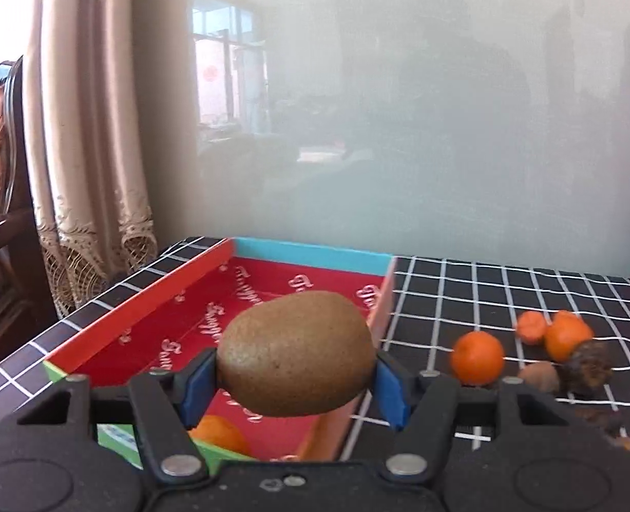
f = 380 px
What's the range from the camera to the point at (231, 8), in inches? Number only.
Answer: 19.2
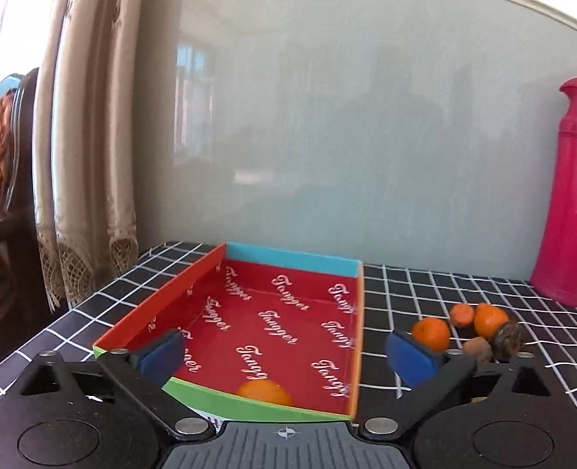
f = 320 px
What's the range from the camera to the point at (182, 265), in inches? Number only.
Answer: 18.4
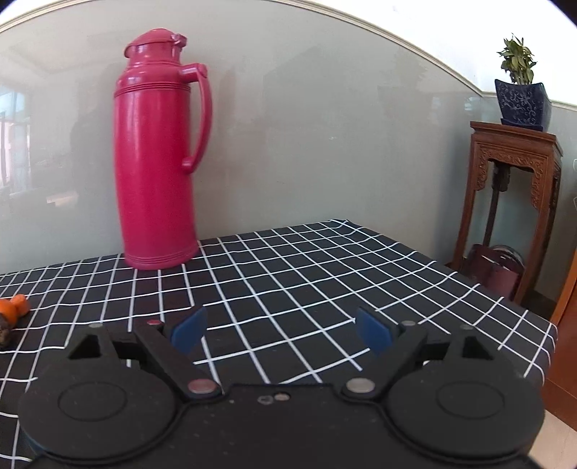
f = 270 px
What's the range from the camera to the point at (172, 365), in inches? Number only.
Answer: 2.5
